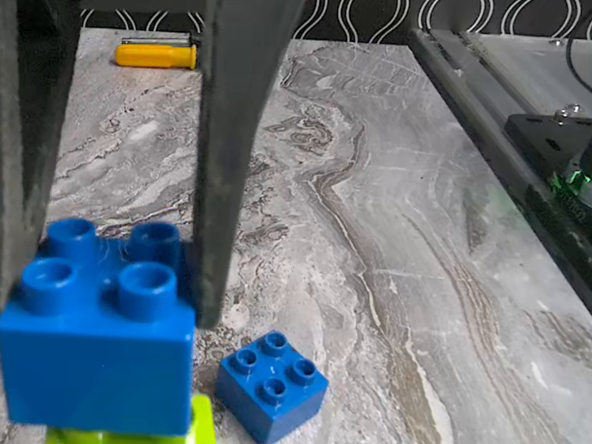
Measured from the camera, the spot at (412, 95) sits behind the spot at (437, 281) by 197 mm.
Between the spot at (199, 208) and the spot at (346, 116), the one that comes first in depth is the spot at (199, 208).
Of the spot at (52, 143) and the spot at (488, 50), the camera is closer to the spot at (52, 143).
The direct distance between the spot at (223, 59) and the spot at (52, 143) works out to 48 mm.
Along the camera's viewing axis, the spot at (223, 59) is 85 mm out.
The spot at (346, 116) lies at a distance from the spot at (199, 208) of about 397 mm.
